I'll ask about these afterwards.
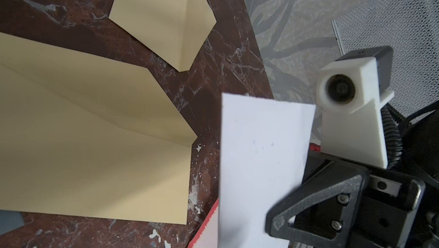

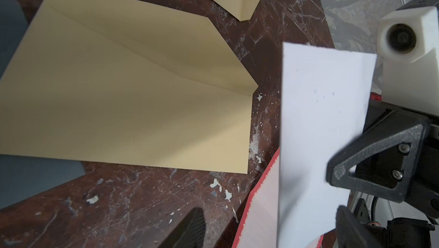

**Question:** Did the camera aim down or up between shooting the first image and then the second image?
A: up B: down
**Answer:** B

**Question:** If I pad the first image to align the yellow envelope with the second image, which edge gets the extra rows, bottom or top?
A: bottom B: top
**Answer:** A

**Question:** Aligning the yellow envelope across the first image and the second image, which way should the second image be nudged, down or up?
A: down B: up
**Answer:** A

